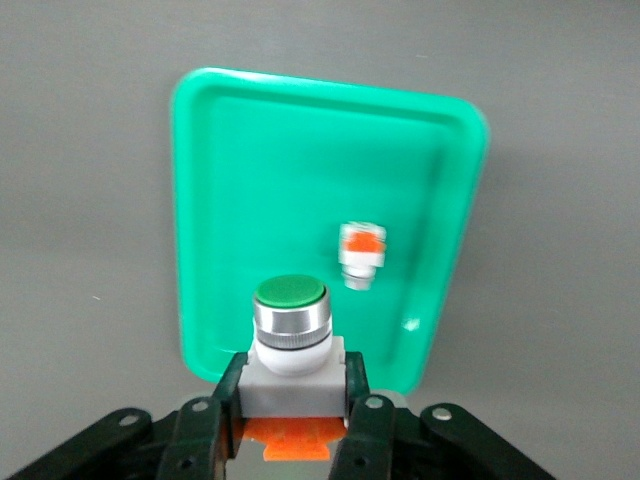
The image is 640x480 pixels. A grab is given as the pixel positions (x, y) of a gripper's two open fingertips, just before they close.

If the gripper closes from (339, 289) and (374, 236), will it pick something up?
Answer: No

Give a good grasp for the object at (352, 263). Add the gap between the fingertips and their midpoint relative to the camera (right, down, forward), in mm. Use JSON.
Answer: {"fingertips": [[331, 251], [387, 253]], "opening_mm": 56, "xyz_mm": [37, 8, 390]}

